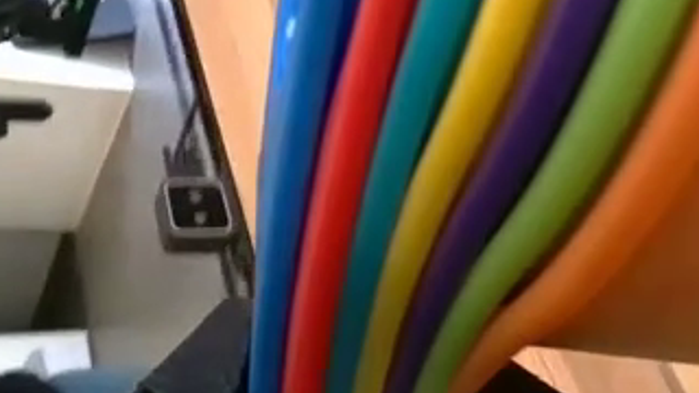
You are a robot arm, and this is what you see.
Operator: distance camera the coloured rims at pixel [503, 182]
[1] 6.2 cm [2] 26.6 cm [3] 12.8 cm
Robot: 1
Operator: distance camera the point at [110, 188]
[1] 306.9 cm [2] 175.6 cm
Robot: 1
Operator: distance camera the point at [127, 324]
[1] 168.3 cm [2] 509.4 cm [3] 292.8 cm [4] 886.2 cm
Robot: 3
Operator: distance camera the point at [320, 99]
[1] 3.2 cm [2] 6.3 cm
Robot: 2
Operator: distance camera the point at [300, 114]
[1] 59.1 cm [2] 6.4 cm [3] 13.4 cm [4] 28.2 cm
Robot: 2
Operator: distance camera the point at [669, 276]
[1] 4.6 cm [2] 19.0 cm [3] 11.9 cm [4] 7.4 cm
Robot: 4
